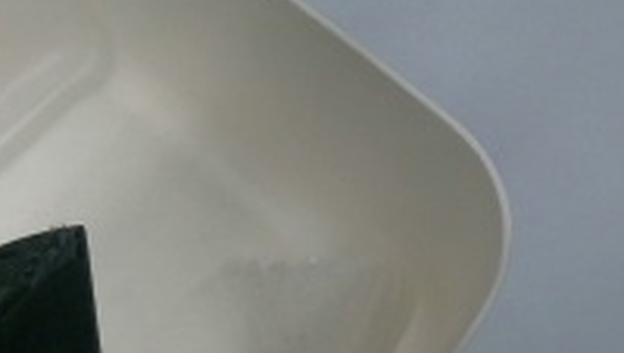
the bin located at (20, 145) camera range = 13.2 in
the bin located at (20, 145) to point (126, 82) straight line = 2.3 in
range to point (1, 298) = 2.8 in
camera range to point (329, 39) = 7.2 in
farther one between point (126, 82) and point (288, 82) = point (126, 82)
